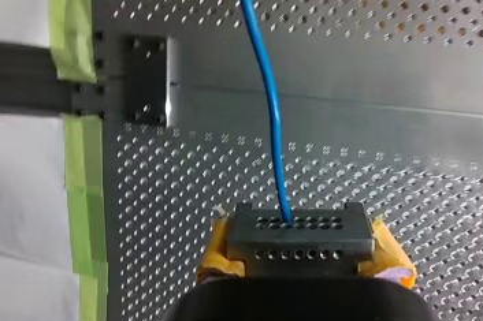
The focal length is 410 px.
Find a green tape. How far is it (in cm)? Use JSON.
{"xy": [71, 48], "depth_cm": 47.6}
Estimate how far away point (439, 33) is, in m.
0.42
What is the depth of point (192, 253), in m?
0.53
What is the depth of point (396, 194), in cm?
46.9
